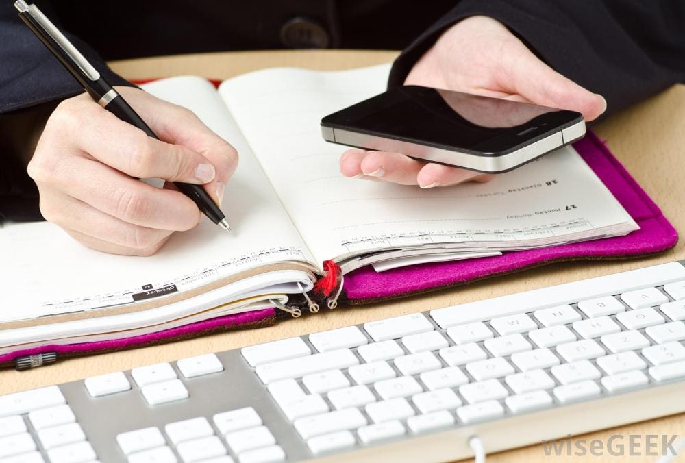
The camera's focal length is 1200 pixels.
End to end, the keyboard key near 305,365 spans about 0.040 m.
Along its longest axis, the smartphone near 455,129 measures 0.121 m.
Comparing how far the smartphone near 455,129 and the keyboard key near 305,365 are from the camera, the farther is the smartphone.
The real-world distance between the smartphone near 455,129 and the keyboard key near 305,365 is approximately 0.143 m.
